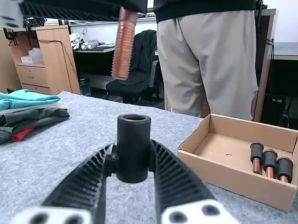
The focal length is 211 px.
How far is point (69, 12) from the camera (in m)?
0.12
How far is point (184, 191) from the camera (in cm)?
8.9
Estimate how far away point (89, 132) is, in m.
0.44
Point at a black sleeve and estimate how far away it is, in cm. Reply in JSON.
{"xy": [133, 140], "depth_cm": 11.6}
